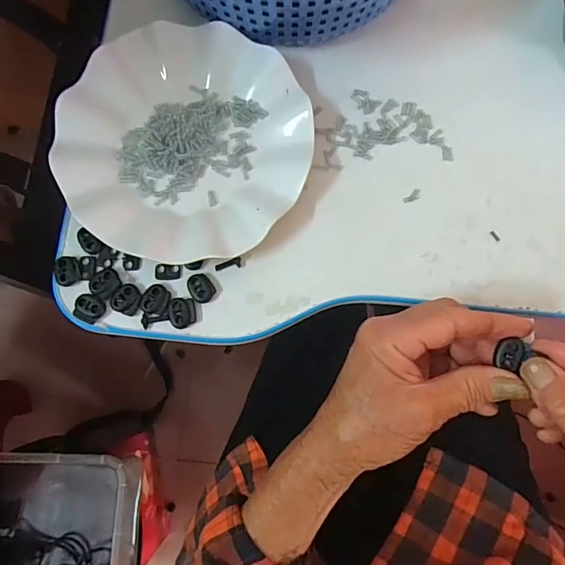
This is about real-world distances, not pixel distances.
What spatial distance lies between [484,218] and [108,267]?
10.84 inches

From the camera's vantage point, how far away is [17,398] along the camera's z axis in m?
0.928

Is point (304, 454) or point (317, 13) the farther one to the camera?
point (317, 13)

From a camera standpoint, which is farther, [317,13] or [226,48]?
[226,48]

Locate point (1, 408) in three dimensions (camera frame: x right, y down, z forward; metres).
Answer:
(-0.551, 0.247, 0.885)

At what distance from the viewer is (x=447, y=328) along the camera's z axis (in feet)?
0.816

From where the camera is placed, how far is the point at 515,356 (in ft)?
0.834

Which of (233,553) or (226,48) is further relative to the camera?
(226,48)

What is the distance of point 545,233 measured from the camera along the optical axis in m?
0.328

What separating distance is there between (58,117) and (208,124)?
108 millimetres

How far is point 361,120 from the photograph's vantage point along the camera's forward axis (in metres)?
0.347

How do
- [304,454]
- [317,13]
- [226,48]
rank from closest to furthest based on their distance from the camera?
[304,454]
[317,13]
[226,48]

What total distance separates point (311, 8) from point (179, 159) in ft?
0.449

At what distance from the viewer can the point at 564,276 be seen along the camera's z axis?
0.322m

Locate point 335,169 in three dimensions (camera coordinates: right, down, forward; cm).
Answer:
(4.0, -8.5, 34.0)

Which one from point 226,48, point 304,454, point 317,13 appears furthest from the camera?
point 226,48

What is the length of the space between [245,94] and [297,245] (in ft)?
0.409

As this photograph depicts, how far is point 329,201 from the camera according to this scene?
0.334 metres

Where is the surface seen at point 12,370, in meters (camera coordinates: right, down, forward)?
(-0.603, 0.197, 1.009)

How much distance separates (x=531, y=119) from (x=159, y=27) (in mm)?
291

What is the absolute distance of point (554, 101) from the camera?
1.145 feet

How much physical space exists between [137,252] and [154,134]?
9.3cm

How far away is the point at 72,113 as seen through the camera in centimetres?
33.3
